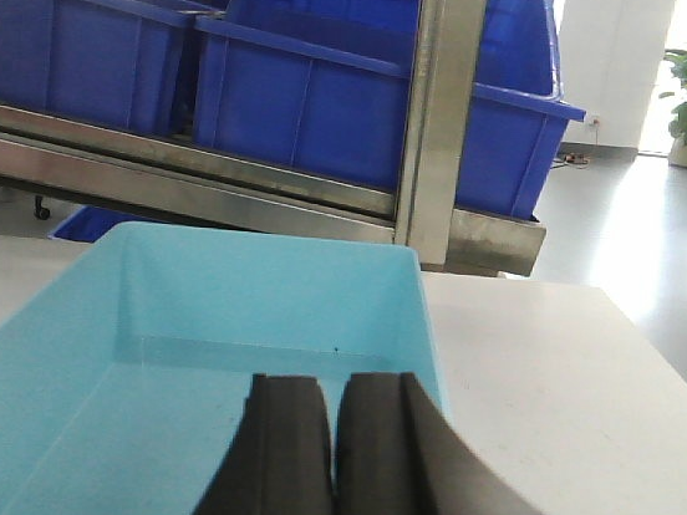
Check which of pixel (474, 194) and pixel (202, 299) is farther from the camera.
Pixel (474, 194) lies farther out.

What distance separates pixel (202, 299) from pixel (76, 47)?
They're about 39.7 centimetres apart.

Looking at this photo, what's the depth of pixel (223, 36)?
Somewhere near 71.2 centimetres.

